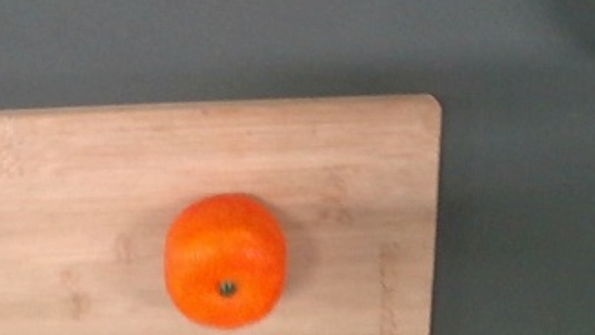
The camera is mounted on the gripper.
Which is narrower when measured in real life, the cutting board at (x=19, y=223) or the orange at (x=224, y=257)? orange
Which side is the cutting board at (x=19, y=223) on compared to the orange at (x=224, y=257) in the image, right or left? left
